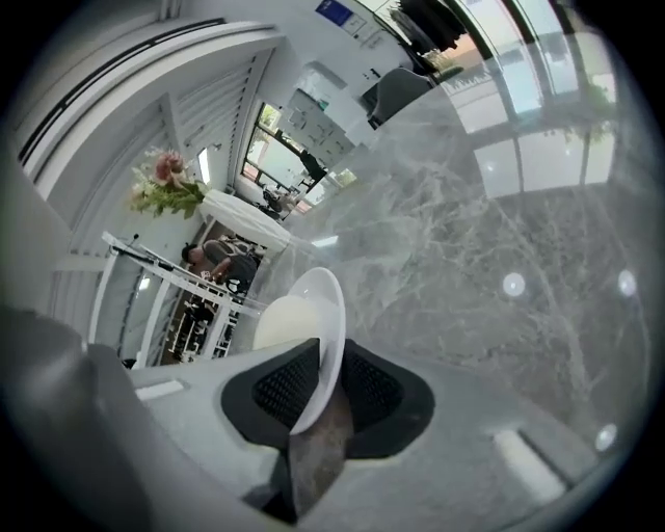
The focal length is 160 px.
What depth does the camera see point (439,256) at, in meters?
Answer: 0.086 meters
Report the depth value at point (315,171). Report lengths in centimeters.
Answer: 321.9 centimeters
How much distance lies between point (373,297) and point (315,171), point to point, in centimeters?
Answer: 376.2 centimeters
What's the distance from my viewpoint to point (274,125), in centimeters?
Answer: 284.8 centimeters
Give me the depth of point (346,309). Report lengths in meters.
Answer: 0.129 meters
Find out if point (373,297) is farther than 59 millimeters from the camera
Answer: Yes
